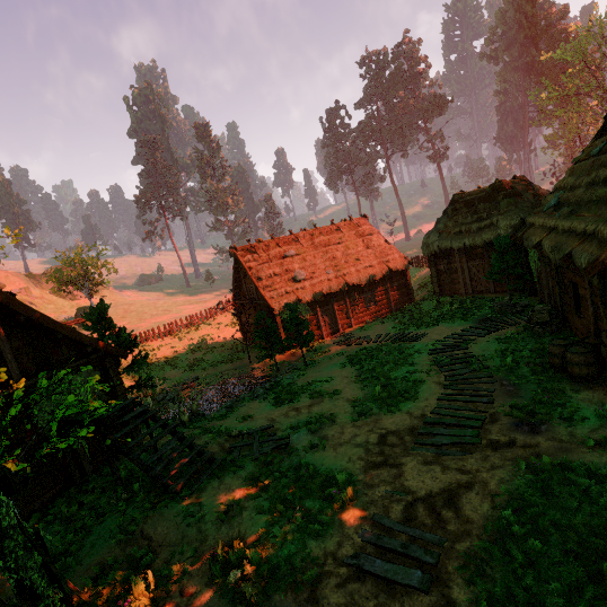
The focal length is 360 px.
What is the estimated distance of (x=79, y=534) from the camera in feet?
27.9

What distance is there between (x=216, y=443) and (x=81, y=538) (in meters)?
4.34

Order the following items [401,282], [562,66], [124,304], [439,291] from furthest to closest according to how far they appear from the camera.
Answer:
1. [562,66]
2. [124,304]
3. [401,282]
4. [439,291]

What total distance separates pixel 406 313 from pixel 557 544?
19.4 meters

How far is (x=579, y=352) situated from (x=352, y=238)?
21017 mm

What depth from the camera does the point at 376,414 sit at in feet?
37.9

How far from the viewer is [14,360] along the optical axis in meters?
10.4

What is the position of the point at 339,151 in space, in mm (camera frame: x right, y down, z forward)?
(7083, -31022, 75518)

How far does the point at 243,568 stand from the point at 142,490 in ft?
15.3

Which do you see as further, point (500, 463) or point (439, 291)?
point (439, 291)

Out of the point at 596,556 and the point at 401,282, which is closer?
the point at 596,556

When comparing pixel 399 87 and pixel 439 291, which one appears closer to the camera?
pixel 439 291

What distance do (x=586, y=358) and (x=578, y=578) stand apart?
22.8 feet

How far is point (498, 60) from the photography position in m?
69.8

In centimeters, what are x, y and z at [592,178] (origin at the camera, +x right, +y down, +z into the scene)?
(1035, -445, 1373)

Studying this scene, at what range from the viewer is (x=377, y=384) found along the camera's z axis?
1360 centimetres

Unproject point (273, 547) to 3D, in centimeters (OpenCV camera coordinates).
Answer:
(-58, 468, 677)

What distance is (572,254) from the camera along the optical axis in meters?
11.0

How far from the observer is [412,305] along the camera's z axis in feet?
88.1

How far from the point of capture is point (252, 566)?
234 inches

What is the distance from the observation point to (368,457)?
30.6 feet

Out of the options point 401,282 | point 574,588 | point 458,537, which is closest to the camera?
point 574,588

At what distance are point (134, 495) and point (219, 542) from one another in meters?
3.93
